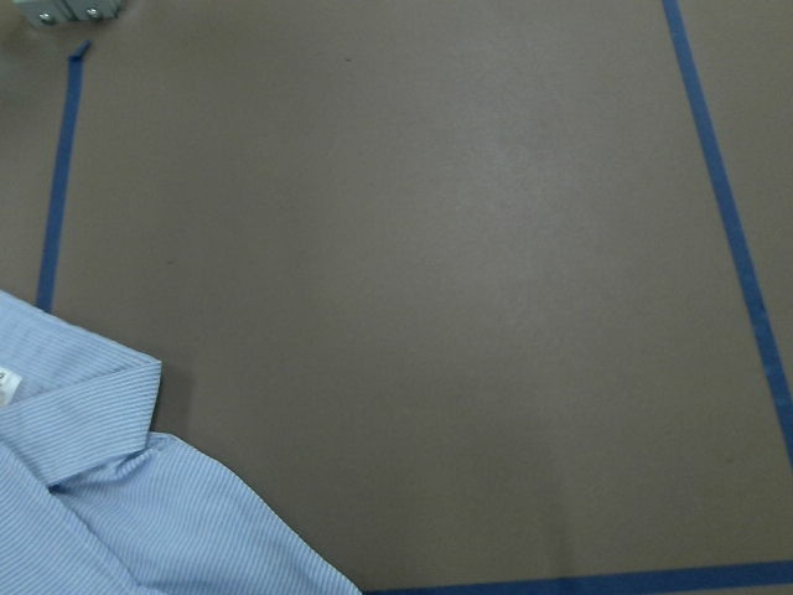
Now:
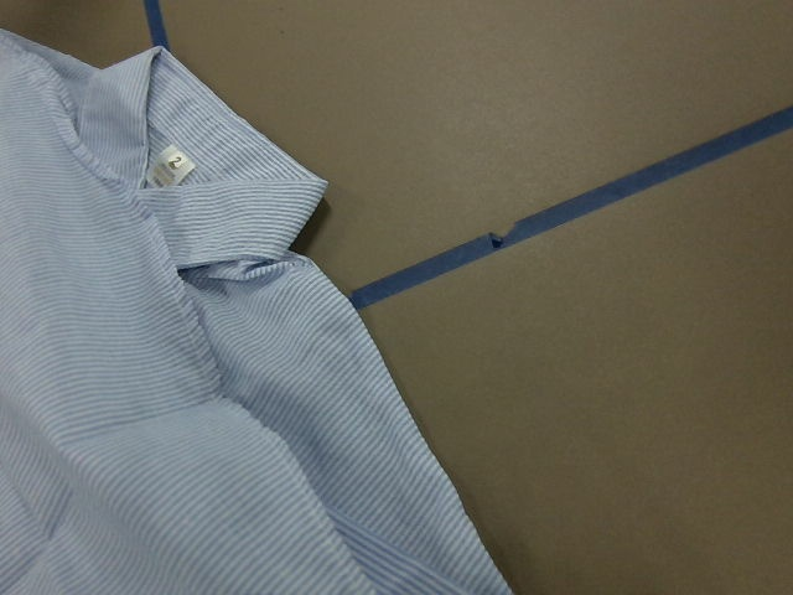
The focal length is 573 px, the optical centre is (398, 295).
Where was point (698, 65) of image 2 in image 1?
[506, 493]
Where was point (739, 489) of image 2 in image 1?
out of view
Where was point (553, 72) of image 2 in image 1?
[383, 440]
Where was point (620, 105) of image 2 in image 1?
[421, 508]
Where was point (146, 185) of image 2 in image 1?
out of view
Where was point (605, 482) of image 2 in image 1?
out of view
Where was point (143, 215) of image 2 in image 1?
out of view
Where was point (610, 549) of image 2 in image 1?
out of view
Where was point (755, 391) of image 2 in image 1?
out of view
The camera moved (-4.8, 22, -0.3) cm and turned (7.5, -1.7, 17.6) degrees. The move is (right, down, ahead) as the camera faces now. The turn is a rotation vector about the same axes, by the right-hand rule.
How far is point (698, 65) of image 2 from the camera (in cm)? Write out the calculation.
In image 1: (506, 493)
Lens distortion: small
Without the rotation = (506, 493) rotated by (-7.5, 1.7, -17.6) degrees = (600, 534)
Disparity in y = 534 − 65 = 469 px
Pixels from centre = 534 − 295 = 239 px
Depth = (focal length × move down − pixels from centre × move ahead) ÷ disparity = (573 × 22 − 239 × (-0.3)) ÷ 469 = (12606 − (-71.7)) ÷ 469 = 12677.7 ÷ 469 = 27.0 cm
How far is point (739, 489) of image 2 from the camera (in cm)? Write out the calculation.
In image 1: out of view, so can't triangulate
Estimated depth ≈ 19.4 cm
